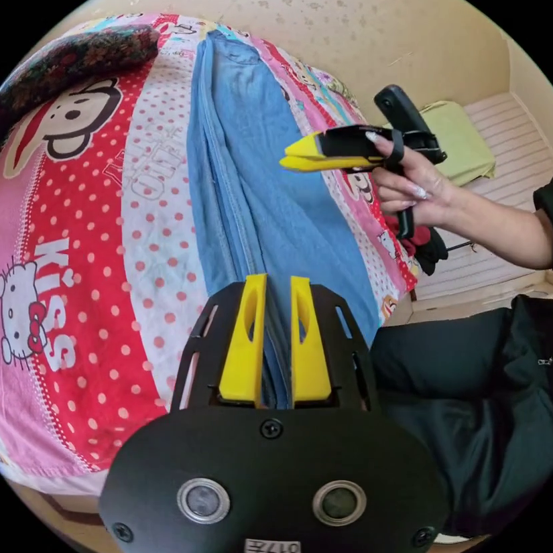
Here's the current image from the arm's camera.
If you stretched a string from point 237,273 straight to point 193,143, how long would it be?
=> approx 157 mm
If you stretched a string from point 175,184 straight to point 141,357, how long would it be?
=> approx 151 mm
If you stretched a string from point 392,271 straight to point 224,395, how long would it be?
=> approx 403 mm
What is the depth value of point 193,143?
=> The camera is 168 mm from point 193,143.
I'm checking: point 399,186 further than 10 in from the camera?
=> no
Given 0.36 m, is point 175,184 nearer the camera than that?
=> yes
